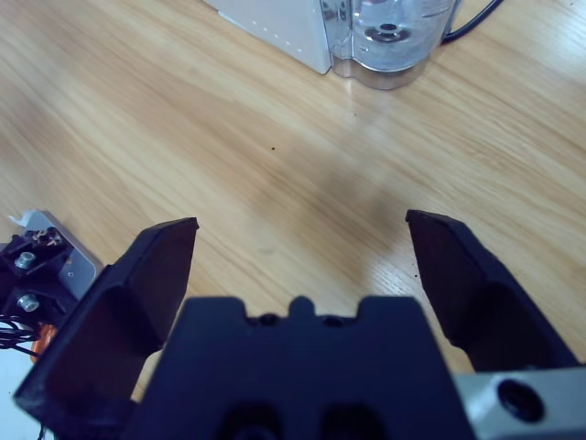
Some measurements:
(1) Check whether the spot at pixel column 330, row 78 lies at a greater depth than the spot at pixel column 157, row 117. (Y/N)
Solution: N
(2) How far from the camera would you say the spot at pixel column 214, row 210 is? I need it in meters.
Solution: 0.253 m
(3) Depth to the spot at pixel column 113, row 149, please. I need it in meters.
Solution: 0.278 m
